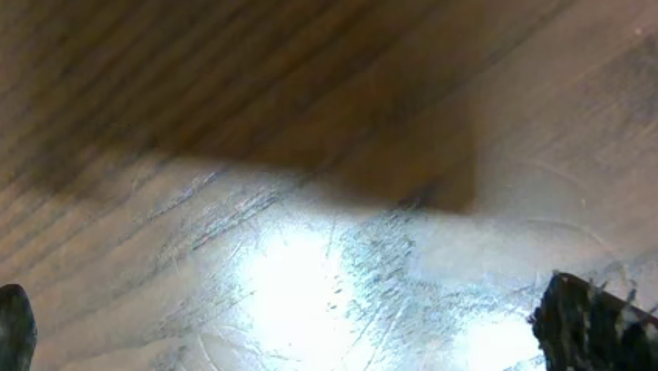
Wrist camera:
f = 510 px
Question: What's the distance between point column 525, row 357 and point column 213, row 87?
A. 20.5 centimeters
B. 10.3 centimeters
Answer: B

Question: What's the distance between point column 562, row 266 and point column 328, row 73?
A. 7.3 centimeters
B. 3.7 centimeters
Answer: A

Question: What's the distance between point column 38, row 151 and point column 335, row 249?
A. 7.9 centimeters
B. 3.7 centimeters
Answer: A

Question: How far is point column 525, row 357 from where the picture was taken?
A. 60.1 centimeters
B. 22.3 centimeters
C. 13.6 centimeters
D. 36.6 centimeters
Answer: C

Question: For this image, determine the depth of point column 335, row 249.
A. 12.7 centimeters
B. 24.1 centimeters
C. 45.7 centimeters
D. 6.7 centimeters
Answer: A

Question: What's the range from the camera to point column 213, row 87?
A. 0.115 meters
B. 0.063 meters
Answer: A

